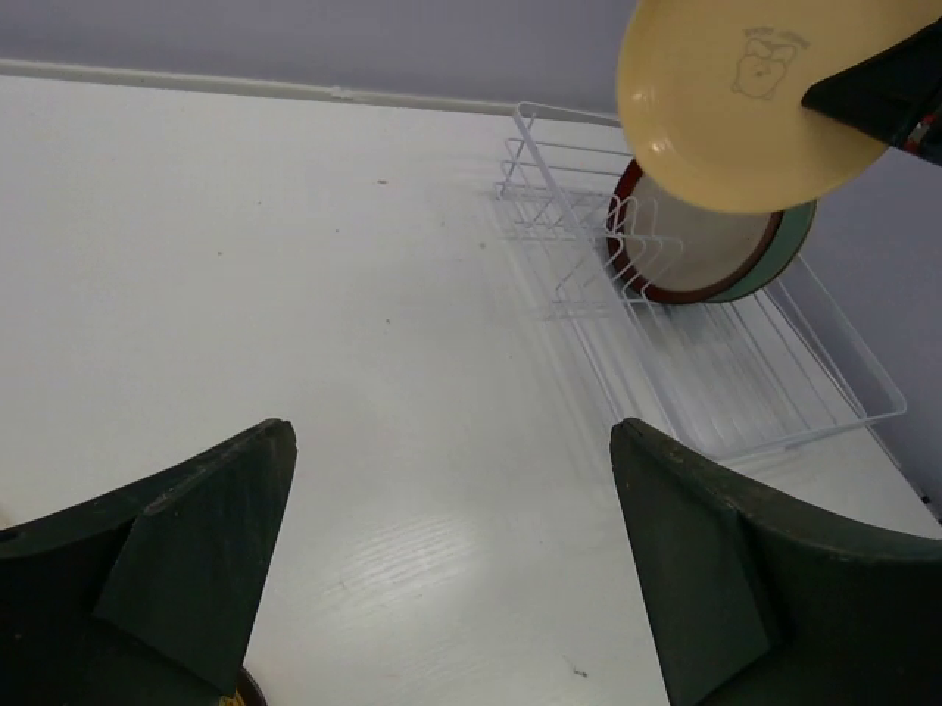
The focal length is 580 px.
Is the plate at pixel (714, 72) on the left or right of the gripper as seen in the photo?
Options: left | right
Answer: right
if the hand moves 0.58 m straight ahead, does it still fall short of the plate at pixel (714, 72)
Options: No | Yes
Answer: No
